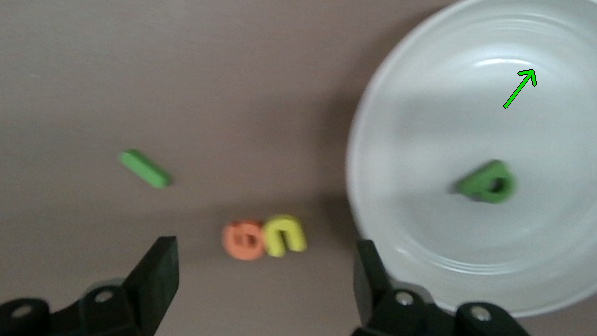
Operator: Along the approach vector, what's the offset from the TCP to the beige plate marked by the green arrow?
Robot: 8.0 centimetres
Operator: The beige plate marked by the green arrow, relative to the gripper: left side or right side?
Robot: right
